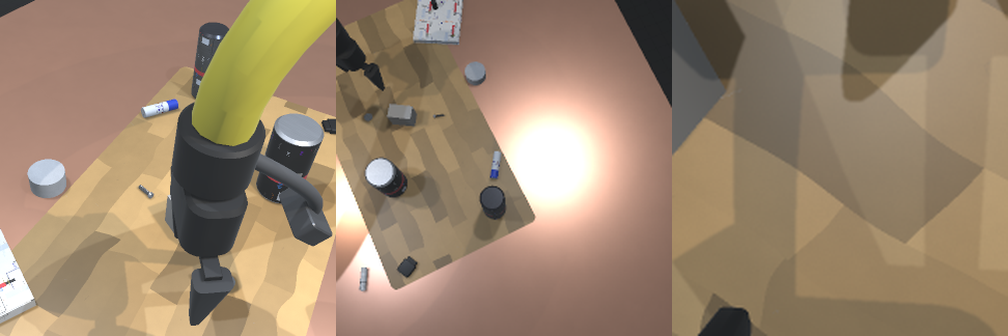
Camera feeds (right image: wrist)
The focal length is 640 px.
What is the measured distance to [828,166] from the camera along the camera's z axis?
0.635ft

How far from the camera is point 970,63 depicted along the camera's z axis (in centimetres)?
16.5

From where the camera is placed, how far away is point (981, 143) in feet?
0.580

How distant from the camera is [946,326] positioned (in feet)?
0.719
